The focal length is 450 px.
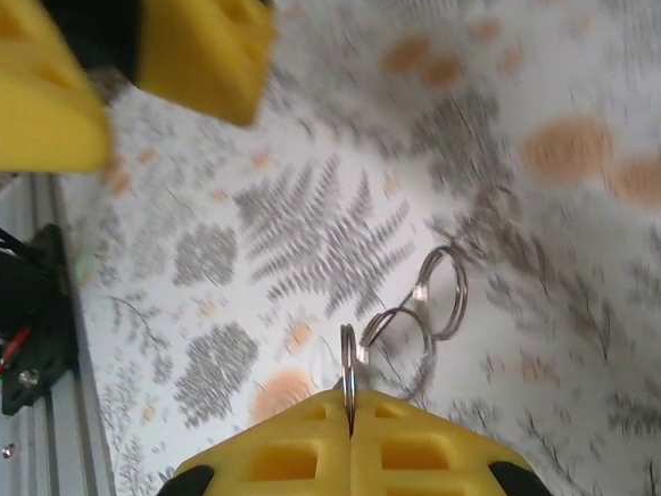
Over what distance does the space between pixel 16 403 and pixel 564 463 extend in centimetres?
37.1

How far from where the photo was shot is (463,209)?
0.23 meters

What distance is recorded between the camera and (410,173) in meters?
0.26

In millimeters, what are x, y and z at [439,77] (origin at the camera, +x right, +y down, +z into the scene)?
(72, -111, 287)

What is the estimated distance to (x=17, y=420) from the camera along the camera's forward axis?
34.1 centimetres

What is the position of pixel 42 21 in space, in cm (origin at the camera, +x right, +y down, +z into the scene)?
(-5.9, -4.6, 9.1)

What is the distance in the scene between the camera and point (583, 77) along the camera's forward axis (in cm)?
23.1

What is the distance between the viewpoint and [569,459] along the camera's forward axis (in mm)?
158

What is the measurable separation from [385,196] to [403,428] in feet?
0.66

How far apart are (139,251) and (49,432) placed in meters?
0.14

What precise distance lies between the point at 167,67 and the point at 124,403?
9.26 inches

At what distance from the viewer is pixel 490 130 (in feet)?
0.81

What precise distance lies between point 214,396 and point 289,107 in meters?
0.23

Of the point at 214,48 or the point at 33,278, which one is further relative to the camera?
the point at 33,278

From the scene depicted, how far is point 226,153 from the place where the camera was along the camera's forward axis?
373mm

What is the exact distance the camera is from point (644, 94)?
20.8 centimetres

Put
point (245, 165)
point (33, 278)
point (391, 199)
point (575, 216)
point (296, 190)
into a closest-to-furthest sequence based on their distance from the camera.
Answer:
point (575, 216) → point (391, 199) → point (296, 190) → point (245, 165) → point (33, 278)

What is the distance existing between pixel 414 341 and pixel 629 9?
217 mm

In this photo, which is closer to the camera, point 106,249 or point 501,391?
point 501,391

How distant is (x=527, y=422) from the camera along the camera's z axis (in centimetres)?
17.0

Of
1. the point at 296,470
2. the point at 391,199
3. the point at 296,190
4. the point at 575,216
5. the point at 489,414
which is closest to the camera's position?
the point at 296,470

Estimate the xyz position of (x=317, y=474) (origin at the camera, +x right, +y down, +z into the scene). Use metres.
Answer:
(-0.002, 0.032, 0.062)

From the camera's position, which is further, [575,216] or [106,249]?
[106,249]
